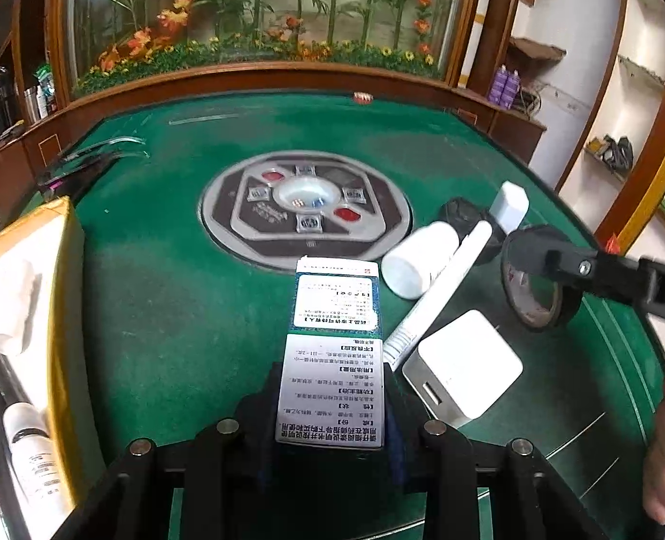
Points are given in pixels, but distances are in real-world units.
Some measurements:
spatial distance the point at (323, 174) to the point at (390, 60)	119.9 centimetres
distance the point at (438, 344) to the point at (538, 391)	10.6 centimetres
camera depth of the point at (488, 236)	20.4 centimetres
further back: the point at (499, 329) or the point at (323, 174)	the point at (323, 174)
